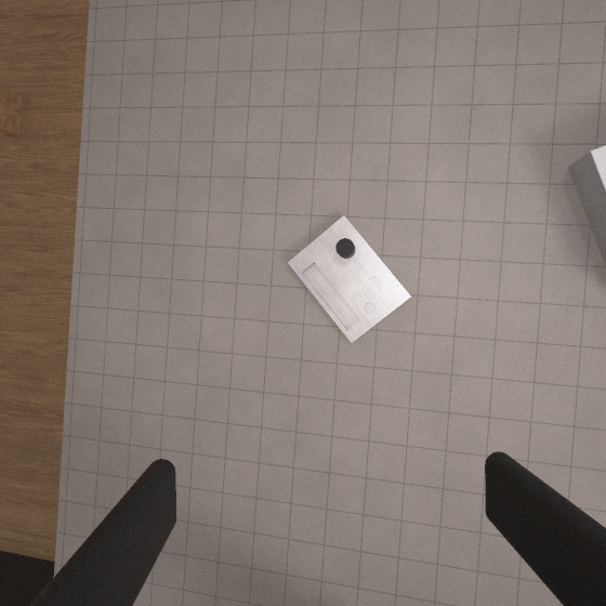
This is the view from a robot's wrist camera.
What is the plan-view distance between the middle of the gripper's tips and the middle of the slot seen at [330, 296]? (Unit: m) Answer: 0.072
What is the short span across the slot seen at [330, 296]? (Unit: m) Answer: 0.016
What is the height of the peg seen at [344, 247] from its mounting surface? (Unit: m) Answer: 0.018
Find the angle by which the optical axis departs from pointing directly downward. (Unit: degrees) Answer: 10
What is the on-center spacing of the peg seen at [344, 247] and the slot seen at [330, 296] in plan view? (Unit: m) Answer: 0.047
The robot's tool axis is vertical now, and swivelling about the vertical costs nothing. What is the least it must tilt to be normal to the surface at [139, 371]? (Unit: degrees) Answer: 0
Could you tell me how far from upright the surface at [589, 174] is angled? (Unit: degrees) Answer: 0
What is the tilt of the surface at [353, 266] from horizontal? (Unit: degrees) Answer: 0
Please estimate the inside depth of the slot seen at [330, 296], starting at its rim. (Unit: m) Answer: 0.007
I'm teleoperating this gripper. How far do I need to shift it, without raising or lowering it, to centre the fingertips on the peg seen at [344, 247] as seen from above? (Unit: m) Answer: 0.109
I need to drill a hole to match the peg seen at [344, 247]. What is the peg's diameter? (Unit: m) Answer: 0.017
